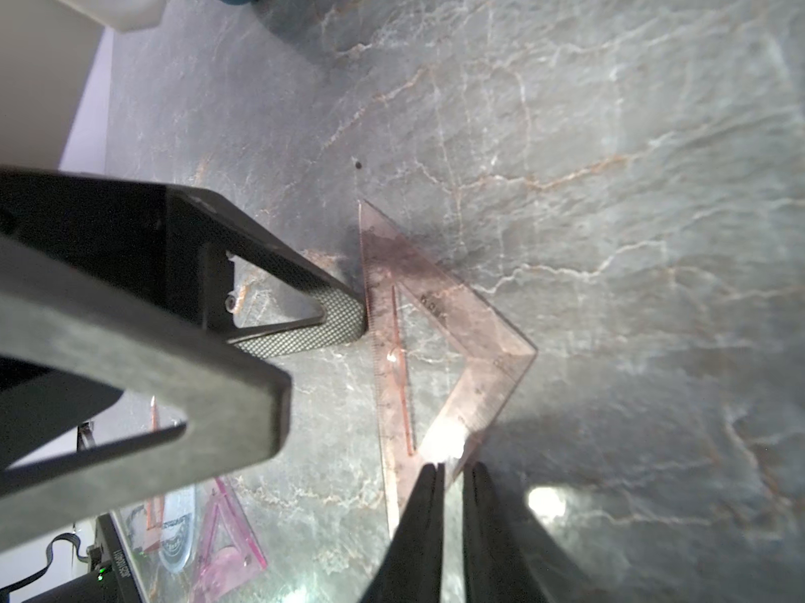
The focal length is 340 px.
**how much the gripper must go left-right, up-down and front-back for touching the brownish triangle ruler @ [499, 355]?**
right: 1.4 cm, up: 3.0 cm and forward: 1.7 cm

